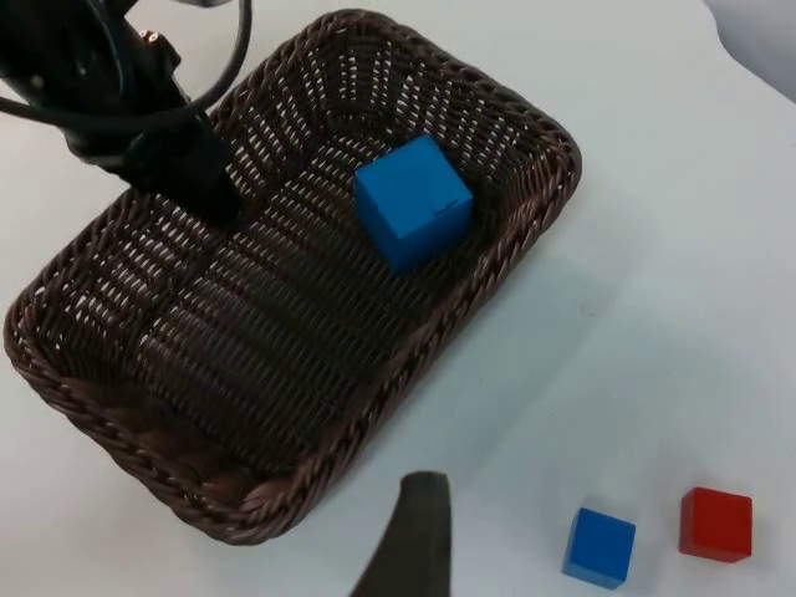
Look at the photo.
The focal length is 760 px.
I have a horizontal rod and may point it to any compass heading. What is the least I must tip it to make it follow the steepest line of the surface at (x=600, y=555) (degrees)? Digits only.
8
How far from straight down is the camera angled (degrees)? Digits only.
28
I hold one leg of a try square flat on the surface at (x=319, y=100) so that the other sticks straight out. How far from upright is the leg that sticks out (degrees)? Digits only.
78
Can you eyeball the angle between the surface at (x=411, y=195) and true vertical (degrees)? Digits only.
90
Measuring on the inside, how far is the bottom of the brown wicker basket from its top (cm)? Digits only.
7
